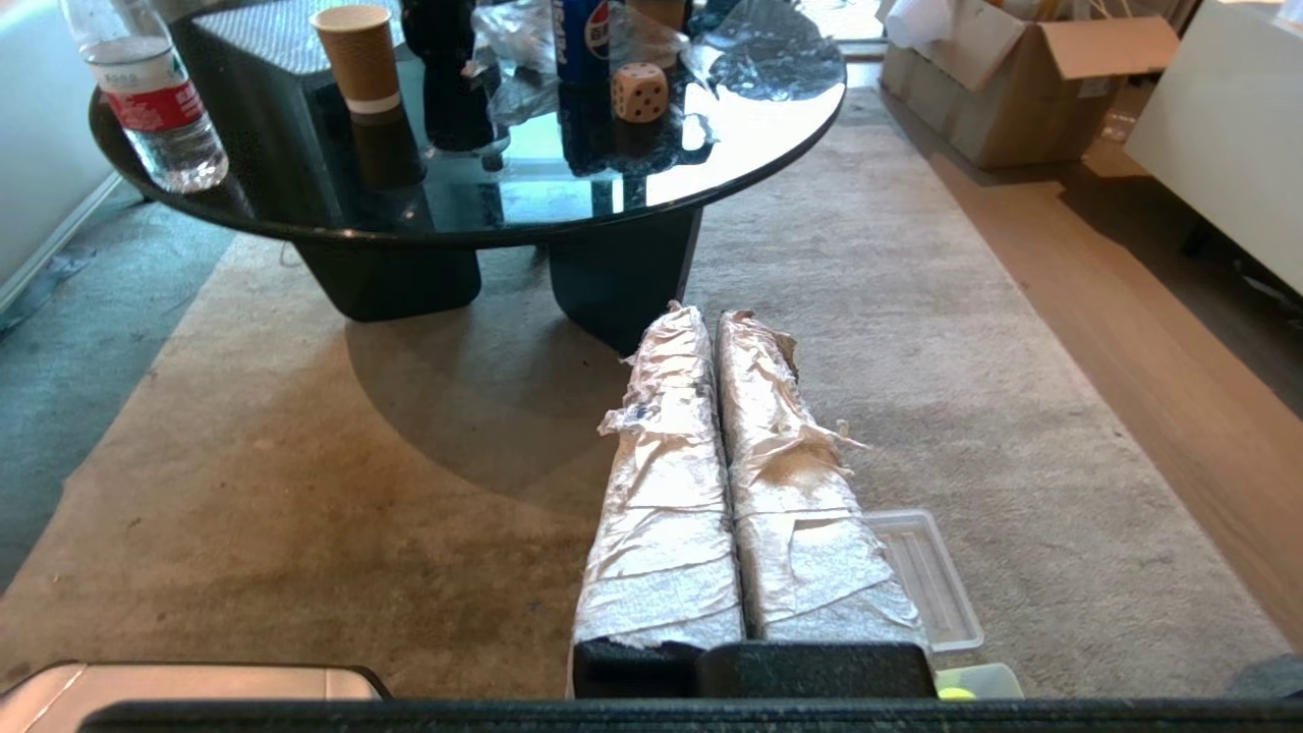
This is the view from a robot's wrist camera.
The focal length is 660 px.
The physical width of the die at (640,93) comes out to 6.3 centimetres.
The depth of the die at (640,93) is 70.8 centimetres.
